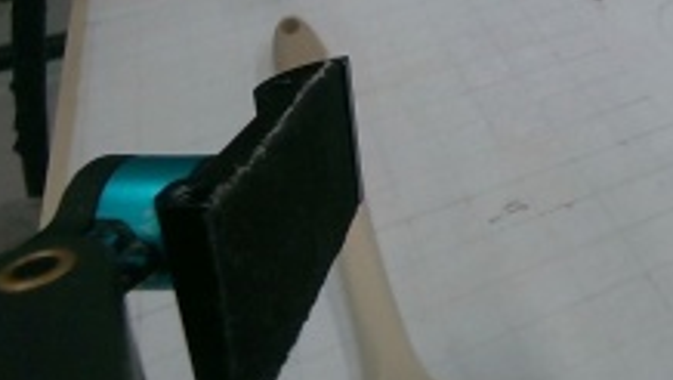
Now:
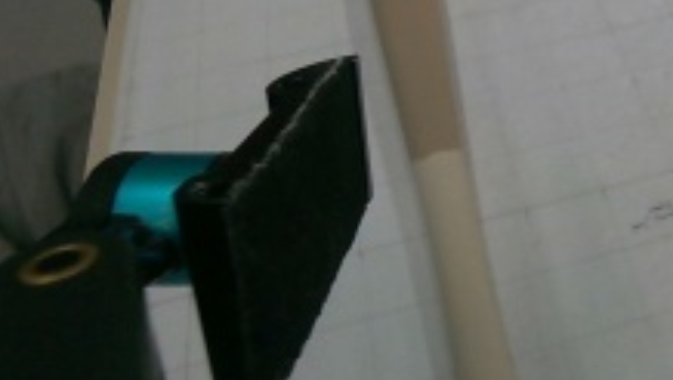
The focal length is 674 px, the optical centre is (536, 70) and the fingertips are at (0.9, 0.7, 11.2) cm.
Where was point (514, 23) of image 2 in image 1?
[395, 94]
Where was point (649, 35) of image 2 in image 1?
[499, 91]
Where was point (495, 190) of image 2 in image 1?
[384, 208]
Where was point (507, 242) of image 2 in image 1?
[394, 243]
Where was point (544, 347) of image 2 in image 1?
[428, 310]
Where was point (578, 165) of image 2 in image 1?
[448, 184]
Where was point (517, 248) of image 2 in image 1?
[402, 247]
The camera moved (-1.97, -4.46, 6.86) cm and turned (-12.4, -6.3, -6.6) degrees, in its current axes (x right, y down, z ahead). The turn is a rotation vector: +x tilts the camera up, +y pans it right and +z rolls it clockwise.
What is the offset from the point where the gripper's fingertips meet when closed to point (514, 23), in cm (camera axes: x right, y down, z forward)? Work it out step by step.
In image 1: (395, 94)
Lens distortion: small
With the camera's turn undone = (395, 94) rotated by (12.4, 6.3, 6.6) degrees = (476, -64)
Shift in y = -64 - 23 = -87 px
Pixels from centre = -64 - 70 = -134 px
Depth = (focal length · move down - pixels from centre · move ahead) / shift = (674 · (-4.46) - (-134) · 6.86) / (-87) = (-3006.04 - (-919.24)) / (-87) = -2086.8 / (-87) = 24.0 cm
Right of the camera = (x - centre x) · depth / focal length = (514 - 536) · 24.0 / 674 = -0.8 cm
Down from the camera = (y - centre y) · depth / focal length = (23 - 70) · 24.0 / 674 = -1.7 cm
Offset = (right, down, depth) - fingertips = (-0.8, -1.7, 24.0) - (0.9, 0.7, 11.2) = (-1.7, -2.4, 12.8) cm
If I closed now, would that point be between the fingertips? no
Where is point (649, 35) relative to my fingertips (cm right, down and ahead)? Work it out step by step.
In image 1: (499, 91)
Lens distortion: small
With the camera's turn undone = (499, 91) rotated by (12.4, 6.3, 6.6) degrees = (580, -56)
Shift in y = -56 - 35 = -91 px
Pixels from centre = -56 - 70 = -126 px
Depth = (focal length · move down - pixels from centre · move ahead) / shift = (674 · (-4.46) - (-126) · 6.86) / (-91) = (-3006.04 - (-864.36)) / (-91) = -2141.68 / (-91) = 23.5 cm
Right of the camera = (x - centre x) · depth / focal length = (649 - 536) · 23.5 / 674 = 3.9 cm
Down from the camera = (y - centre y) · depth / focal length = (35 - 70) · 23.5 / 674 = -1.2 cm
Offset = (right, down, depth) - fingertips = (3.9, -1.2, 23.5) - (0.9, 0.7, 11.2) = (3.0, -1.9, 12.3) cm
If I closed now, would that point be between the fingertips? no
